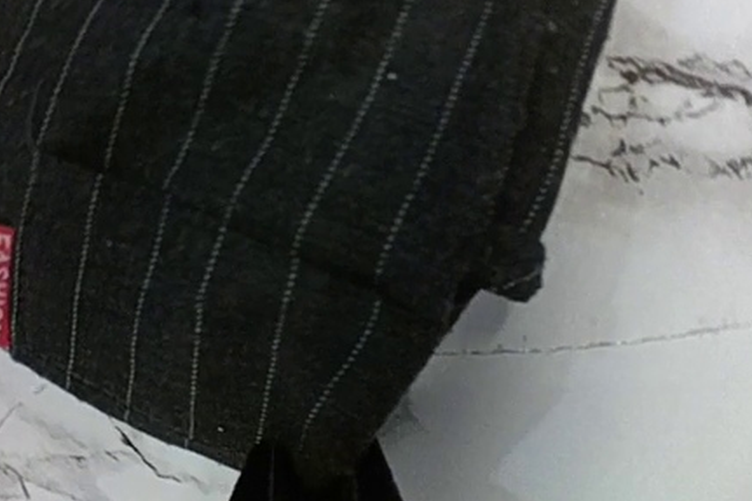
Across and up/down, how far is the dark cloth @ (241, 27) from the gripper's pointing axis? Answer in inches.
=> 0.3 inches left, then 2.6 inches up.
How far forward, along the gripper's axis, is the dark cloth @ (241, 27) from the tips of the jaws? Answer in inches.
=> 1.4 inches forward.
